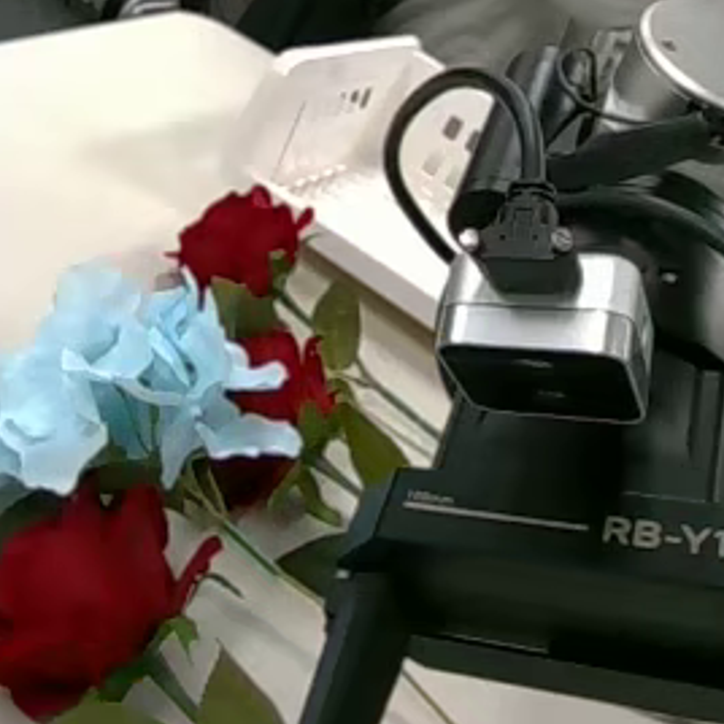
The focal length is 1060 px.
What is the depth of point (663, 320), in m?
0.296
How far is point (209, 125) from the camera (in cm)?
90.2
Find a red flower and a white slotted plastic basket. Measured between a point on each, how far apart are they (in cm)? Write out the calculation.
Red flower: at (58, 606), depth ≈ 35.9 cm
White slotted plastic basket: at (314, 128), depth ≈ 84.6 cm
Offset across the image ≈ 20.6 cm
Depth offset = 84.6 - 35.9 = 48.7 cm
Straight-line distance = √(offset across the image² + depth offset²) = √(20.6² + 48.7²) = 52.9 cm
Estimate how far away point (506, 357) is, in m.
0.225
